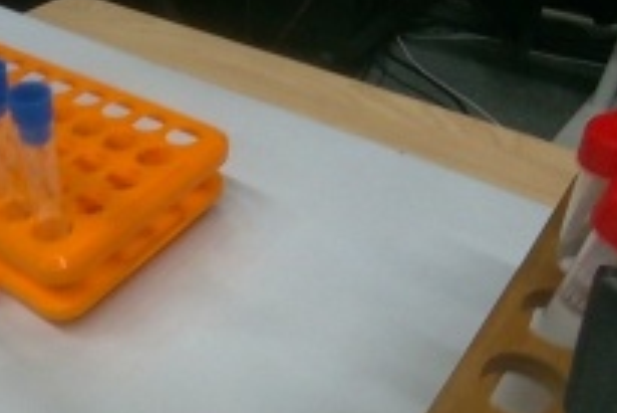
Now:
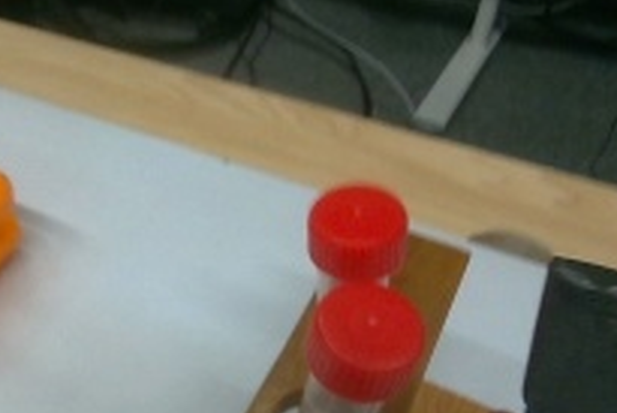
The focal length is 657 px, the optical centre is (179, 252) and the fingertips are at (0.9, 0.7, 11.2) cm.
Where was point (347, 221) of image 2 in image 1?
out of view
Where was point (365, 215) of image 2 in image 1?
out of view
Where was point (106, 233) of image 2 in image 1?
[295, 199]
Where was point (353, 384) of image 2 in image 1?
out of view
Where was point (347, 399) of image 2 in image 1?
out of view
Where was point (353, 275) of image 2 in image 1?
out of view
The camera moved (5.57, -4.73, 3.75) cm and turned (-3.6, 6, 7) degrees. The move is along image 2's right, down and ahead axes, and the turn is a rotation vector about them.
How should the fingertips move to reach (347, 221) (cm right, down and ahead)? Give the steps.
Same point in image 1: out of view, so can't triangulate
Estimated depth ≈ 13.8 cm
Right of the camera = (x - centre x) × depth / focal length = (347 - 179) × 13.8 / 657 = 3.5 cm
Down from the camera = (y - centre y) × depth / focal length = (221 - 252) × 13.8 / 657 = -0.7 cm
From the fingertips = (right, down, depth) - fingertips = (3.5, -0.7, 13.8) - (0.9, 0.7, 11.2) = (2.6, -1.4, 2.6) cm
Is that point where the fingertips would close? no
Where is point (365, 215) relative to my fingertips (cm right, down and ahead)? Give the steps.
Same point in image 1: out of view, so can't triangulate
Estimated depth ≈ 13.8 cm
Right of the camera = (x - centre x) × depth / focal length = (365 - 179) × 13.8 / 657 = 3.9 cm
Down from the camera = (y - centre y) × depth / focal length = (215 - 252) × 13.8 / 657 = -0.8 cm
From the fingertips = (right, down, depth) - fingertips = (3.9, -0.8, 13.8) - (0.9, 0.7, 11.2) = (3.0, -1.5, 2.6) cm
Is that point where the fingertips would close? no
